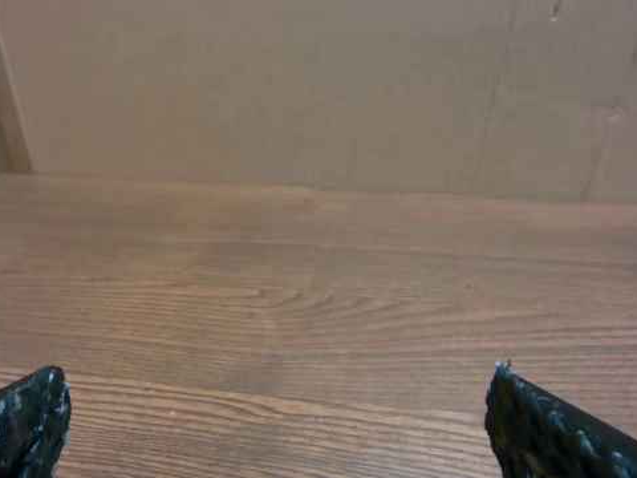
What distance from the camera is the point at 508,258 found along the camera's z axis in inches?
18.59

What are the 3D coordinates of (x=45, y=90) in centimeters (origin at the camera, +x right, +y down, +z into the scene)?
(-39.7, -21.5, 59.3)

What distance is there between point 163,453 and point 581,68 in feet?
1.959

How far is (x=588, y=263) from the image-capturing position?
46.9 cm

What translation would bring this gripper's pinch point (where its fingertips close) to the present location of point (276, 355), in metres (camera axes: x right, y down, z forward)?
(-0.025, 0.057, 0.242)

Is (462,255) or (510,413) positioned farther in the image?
(462,255)

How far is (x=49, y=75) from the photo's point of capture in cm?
58.2

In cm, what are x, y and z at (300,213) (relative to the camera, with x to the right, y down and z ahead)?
(-2.4, -3.3, 55.5)

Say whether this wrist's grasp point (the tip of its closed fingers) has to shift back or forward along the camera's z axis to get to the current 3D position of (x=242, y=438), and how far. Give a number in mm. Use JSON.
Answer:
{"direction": "forward", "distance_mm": 177}

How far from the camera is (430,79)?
0.552m

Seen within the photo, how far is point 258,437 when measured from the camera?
0.274 meters

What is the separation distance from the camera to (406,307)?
394mm

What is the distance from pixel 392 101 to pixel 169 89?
302mm

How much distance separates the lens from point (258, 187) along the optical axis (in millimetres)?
622

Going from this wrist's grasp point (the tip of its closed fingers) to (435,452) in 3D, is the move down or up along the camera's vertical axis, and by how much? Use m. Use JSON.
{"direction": "down", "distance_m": 0.098}

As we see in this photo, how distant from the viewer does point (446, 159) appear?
59.9 cm

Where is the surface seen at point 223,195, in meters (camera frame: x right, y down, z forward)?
(-0.134, -0.060, 0.595)

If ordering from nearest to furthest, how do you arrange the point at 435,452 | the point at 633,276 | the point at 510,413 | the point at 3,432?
the point at 3,432 → the point at 510,413 → the point at 435,452 → the point at 633,276

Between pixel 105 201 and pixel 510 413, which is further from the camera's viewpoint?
pixel 105 201

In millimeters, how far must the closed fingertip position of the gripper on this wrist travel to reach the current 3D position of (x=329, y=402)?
220

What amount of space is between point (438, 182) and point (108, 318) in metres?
0.454

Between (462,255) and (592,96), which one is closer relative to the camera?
(462,255)

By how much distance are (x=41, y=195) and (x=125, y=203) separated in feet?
0.438

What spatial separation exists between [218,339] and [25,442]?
27.8 cm

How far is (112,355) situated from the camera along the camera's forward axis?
0.327 metres

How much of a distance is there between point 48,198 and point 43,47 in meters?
0.210

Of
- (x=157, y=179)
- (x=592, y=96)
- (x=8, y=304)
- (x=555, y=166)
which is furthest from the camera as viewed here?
(x=157, y=179)
